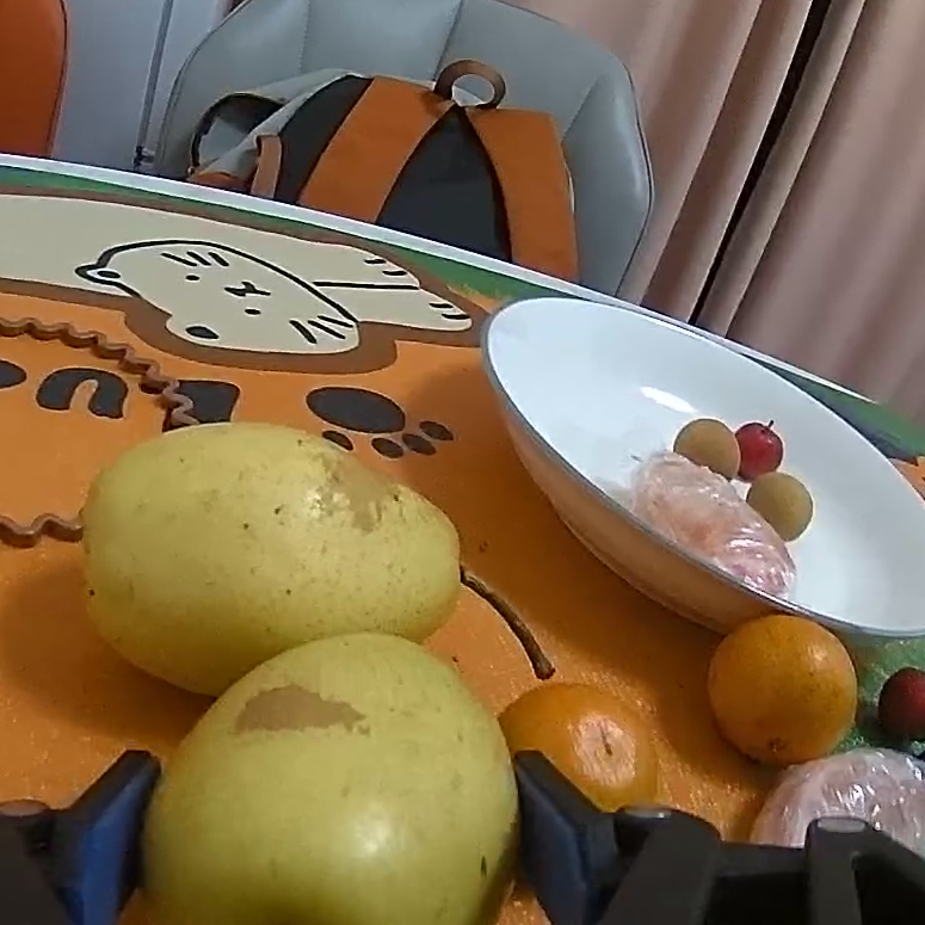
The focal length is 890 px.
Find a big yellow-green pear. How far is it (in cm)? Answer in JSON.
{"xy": [330, 826], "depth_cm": 10.7}
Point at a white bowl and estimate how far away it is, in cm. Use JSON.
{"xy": [600, 384], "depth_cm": 35.6}
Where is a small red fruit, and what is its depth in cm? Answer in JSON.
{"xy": [913, 708], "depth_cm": 24.2}
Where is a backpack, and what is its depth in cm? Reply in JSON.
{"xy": [408, 158], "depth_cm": 72.1}
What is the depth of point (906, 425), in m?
0.540
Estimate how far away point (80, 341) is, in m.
0.307
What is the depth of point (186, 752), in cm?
12.4
